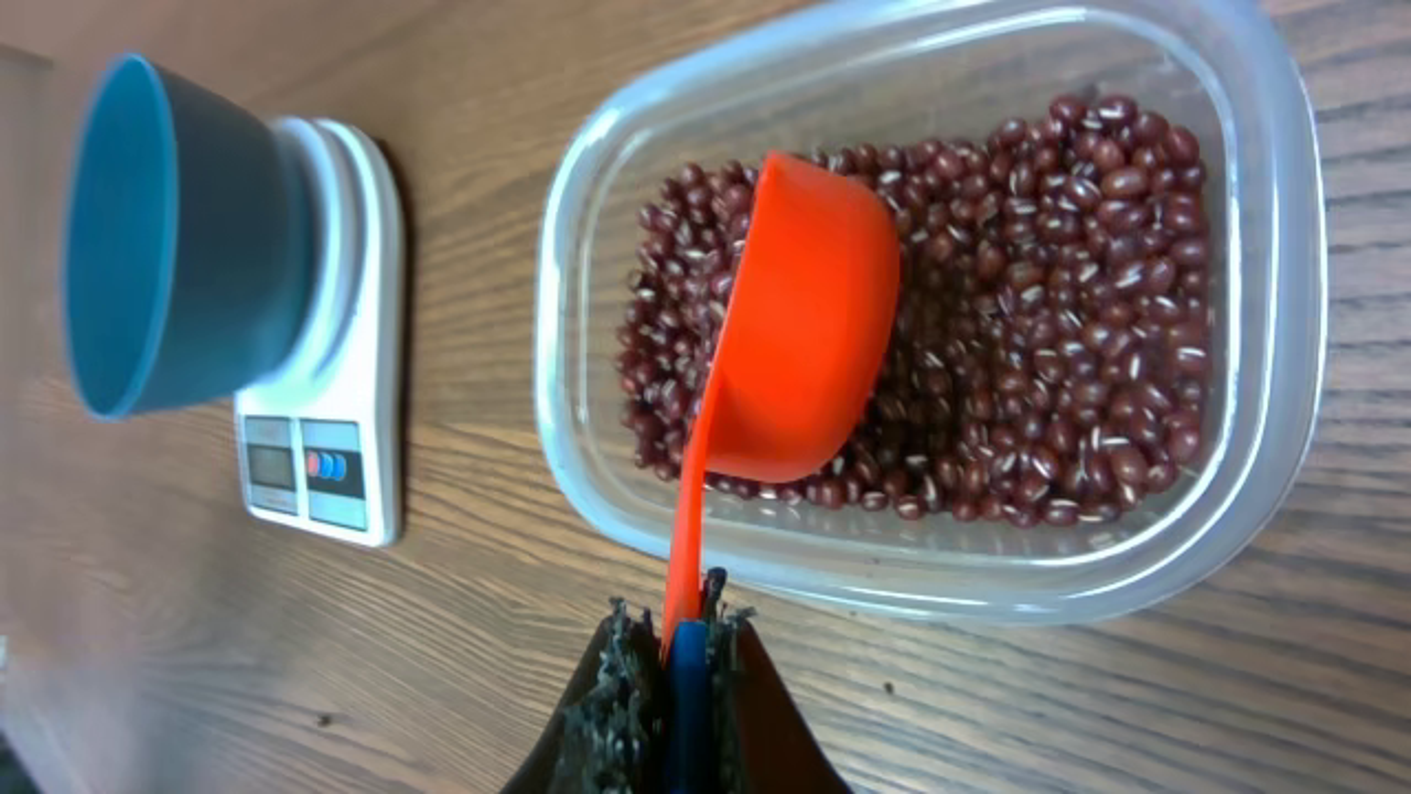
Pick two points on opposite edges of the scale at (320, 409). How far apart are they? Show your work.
True size ≈ 21.2 cm
Edges: (316, 532), (320, 119)
Size in the image = √((320 − 316)² + (532 − 119)²) = 413 px
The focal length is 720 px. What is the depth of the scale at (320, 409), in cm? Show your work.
Distance = focal length × true size ÷ size in the image = 720 × 21.2 ÷ 413 = 37.0 cm
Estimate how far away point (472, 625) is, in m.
0.321
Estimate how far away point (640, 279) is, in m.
0.200
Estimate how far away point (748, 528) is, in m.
0.159
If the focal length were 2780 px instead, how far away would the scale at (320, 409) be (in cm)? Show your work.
Distance = focal length × true size ÷ size in the image = 2780 × 21.2 ÷ 413 = 142.7 cm
